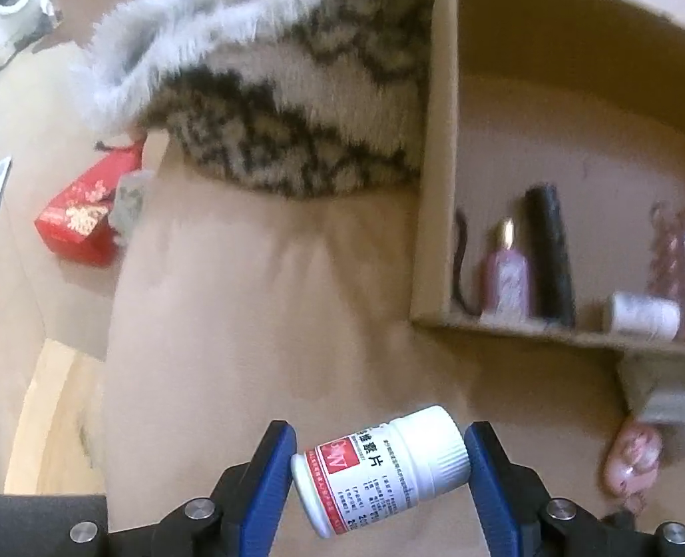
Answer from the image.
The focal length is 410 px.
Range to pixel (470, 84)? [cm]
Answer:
around 24.4 cm
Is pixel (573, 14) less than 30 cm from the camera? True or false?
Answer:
true
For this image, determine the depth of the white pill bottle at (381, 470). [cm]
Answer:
around 9.2 cm
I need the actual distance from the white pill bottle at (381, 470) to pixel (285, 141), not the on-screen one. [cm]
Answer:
around 21.0 cm
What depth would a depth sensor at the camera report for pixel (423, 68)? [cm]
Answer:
around 22.5 cm
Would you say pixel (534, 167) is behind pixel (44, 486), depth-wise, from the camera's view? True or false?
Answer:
false
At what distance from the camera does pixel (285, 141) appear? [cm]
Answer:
around 24.8 cm
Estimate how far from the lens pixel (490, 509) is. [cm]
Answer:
around 7.6 cm
